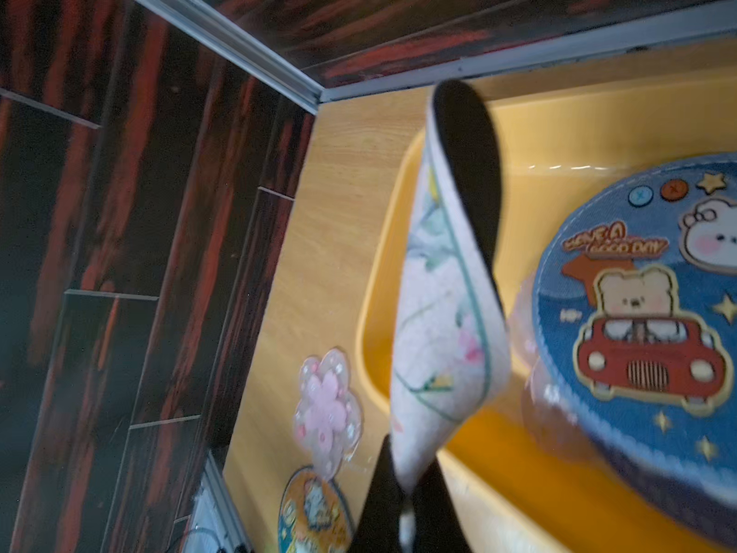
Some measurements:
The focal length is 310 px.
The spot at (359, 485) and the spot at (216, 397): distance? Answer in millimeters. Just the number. 446
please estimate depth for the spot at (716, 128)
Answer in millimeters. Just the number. 166
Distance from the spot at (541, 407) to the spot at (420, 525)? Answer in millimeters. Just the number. 208
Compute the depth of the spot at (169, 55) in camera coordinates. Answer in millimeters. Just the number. 504
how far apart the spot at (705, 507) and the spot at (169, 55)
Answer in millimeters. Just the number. 743
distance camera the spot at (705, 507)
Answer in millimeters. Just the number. 154
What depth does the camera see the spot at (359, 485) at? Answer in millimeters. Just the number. 363
